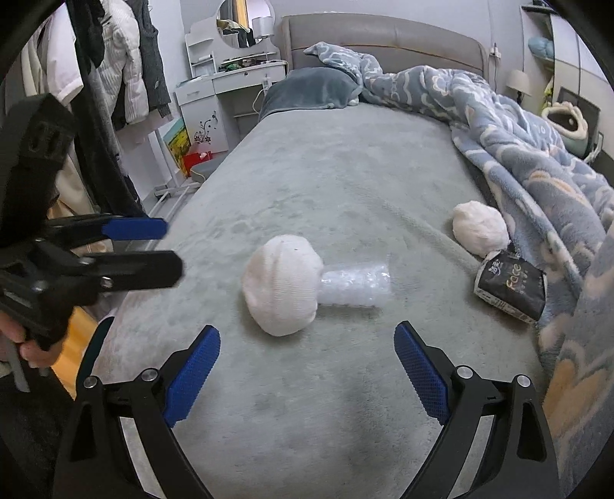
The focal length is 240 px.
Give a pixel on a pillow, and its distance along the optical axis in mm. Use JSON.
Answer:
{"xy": [311, 90], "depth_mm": 774}

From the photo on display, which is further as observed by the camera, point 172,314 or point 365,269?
point 172,314

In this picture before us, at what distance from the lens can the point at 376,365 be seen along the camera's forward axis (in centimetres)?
14.6

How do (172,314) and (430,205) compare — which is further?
(430,205)

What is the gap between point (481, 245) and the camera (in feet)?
0.637

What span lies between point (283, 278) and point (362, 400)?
0.312 ft

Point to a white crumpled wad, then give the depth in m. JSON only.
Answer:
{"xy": [282, 284], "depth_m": 0.144}

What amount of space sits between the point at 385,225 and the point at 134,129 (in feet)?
4.145

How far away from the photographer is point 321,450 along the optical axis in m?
0.108

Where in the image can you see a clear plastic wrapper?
(357, 284)

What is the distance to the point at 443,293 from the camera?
0.179 metres

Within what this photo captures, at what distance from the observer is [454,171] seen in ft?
1.117

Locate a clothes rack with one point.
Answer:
[115, 77]

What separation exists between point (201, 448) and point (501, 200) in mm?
416

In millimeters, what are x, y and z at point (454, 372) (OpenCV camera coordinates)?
(54, 42, 66)

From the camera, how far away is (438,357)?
0.262 ft

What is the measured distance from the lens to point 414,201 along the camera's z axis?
0.277 meters

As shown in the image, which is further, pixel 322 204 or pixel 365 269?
pixel 322 204

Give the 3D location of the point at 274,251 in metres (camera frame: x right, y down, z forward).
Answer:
(-0.021, -0.005, 0.152)

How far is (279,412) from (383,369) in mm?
76

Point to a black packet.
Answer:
(510, 288)

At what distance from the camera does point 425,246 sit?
219 mm
